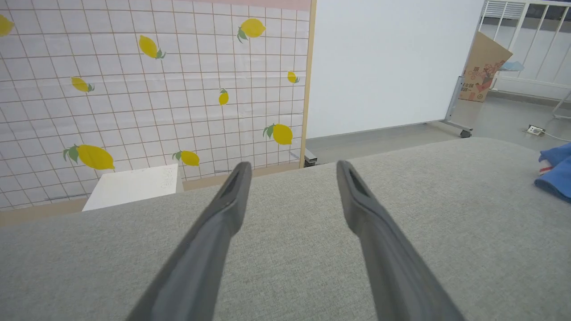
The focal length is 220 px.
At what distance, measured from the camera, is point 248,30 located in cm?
58.7

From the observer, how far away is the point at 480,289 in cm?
16.5

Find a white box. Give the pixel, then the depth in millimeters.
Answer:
(134, 184), 589 millimeters

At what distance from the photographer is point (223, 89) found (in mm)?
631

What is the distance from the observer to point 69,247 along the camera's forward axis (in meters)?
0.186

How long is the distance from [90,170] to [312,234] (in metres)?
0.686

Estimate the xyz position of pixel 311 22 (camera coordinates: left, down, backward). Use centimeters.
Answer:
(-8.1, -38.0, -63.6)

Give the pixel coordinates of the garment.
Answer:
[555,171]

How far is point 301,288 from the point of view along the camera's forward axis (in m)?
0.162

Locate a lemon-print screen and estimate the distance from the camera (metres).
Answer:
(155, 89), 0.569 metres

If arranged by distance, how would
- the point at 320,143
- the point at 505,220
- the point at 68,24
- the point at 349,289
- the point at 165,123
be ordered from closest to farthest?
the point at 349,289
the point at 505,220
the point at 68,24
the point at 165,123
the point at 320,143

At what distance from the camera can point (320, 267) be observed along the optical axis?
17.8 centimetres

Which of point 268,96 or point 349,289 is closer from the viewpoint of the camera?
point 349,289

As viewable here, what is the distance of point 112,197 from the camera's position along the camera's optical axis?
0.541 metres

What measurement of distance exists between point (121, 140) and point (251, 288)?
24.29 inches

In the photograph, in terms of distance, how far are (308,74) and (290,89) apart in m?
0.073

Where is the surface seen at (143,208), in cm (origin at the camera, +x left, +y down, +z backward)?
(15.1, 6.1, -23.4)

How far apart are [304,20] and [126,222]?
648 mm

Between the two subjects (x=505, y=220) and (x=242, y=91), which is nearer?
(x=505, y=220)

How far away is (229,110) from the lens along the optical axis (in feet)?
2.174
